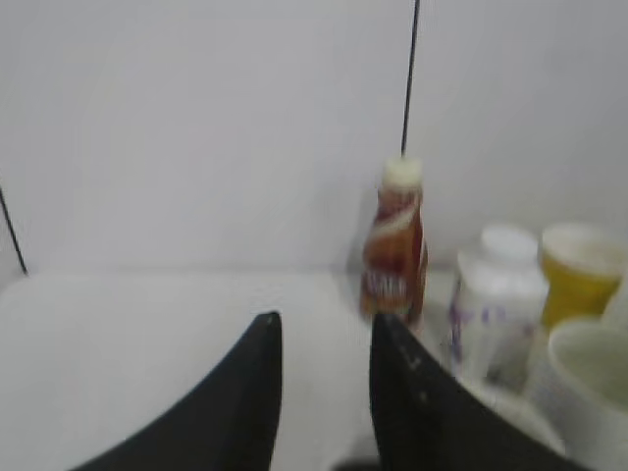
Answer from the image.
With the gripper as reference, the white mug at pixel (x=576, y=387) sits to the right.
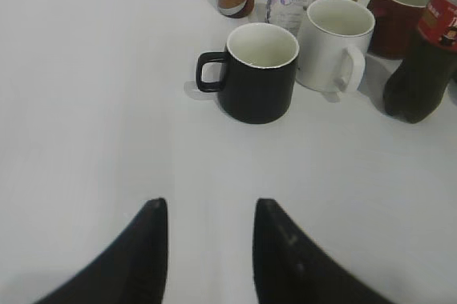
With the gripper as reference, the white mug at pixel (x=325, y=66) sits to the right.
